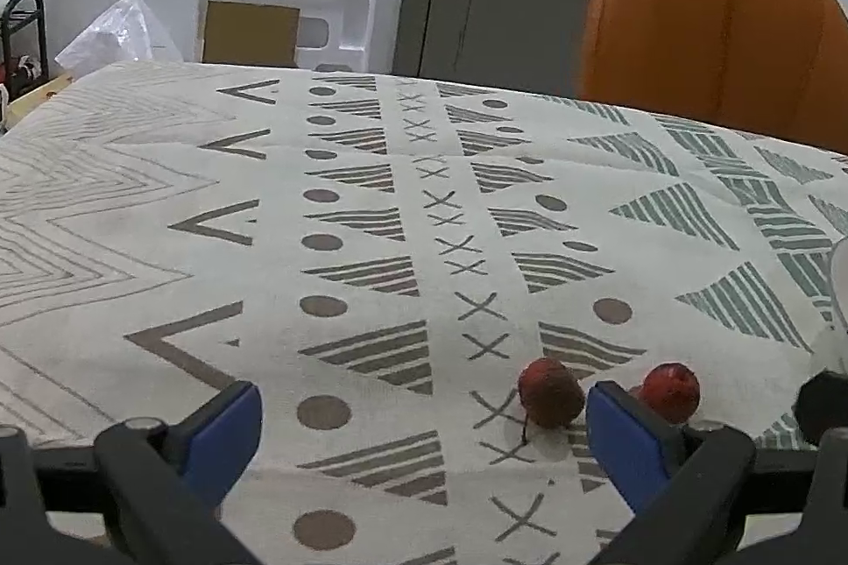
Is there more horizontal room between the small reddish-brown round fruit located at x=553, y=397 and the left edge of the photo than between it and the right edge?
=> Yes
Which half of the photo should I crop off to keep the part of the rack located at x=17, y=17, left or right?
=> Right
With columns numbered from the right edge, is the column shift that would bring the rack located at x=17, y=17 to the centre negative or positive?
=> Negative
